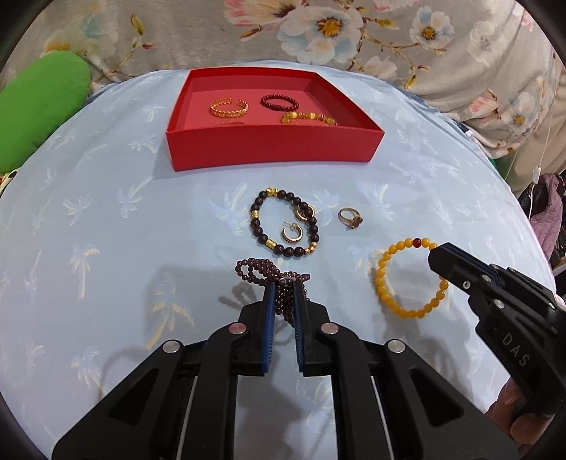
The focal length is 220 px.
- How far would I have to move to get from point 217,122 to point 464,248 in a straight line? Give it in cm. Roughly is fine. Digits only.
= 37
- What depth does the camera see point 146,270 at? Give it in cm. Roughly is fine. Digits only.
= 14
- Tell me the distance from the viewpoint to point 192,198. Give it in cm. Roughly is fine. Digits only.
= 19
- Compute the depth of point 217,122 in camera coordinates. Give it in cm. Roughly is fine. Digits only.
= 26
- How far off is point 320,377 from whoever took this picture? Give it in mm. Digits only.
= 123
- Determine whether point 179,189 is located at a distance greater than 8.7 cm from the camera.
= Yes
